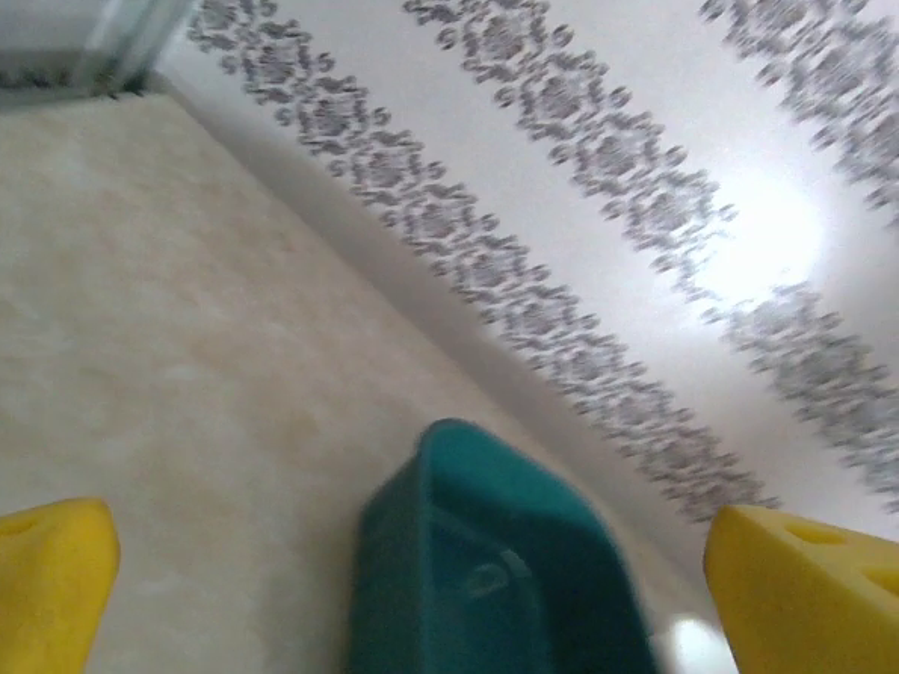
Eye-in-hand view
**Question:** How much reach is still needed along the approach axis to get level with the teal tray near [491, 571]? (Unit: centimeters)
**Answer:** 18.3

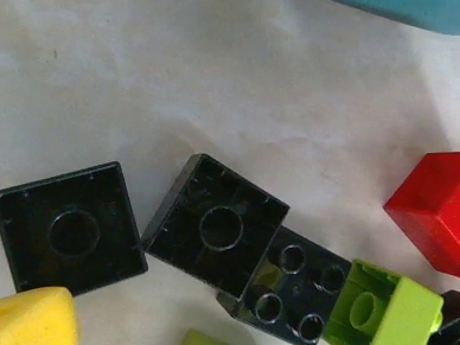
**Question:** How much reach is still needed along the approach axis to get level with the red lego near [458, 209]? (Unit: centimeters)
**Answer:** 6.4

